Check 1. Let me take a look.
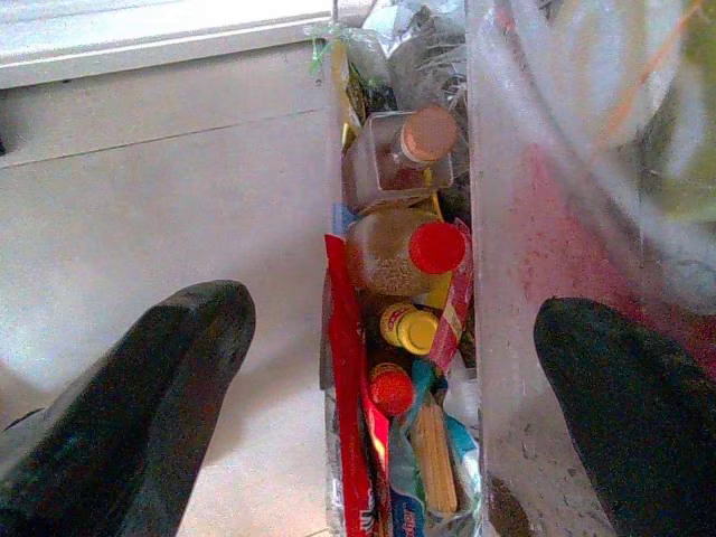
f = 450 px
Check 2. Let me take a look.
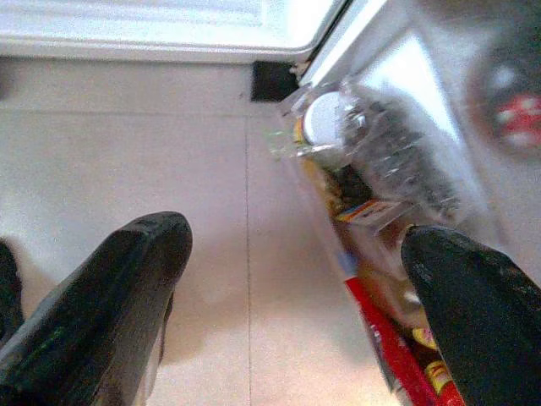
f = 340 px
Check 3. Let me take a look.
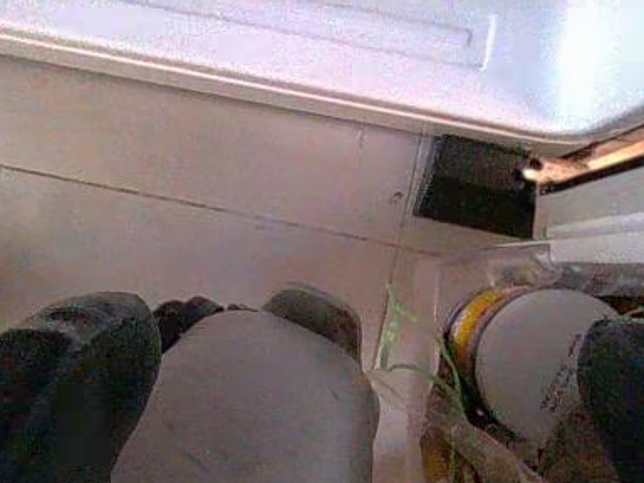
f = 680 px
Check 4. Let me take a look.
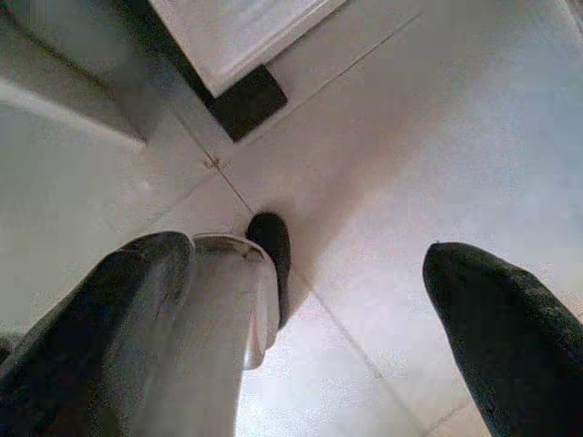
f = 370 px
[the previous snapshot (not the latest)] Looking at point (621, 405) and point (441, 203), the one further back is point (441, 203).
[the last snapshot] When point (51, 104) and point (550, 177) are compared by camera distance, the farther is point (550, 177).
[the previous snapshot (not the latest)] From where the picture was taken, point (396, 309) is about 21.8 in away.
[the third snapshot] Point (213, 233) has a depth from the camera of 21.9 in.
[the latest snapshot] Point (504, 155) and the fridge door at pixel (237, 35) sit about 18.2 in from each other.
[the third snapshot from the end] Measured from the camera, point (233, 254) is 25.4 in away.
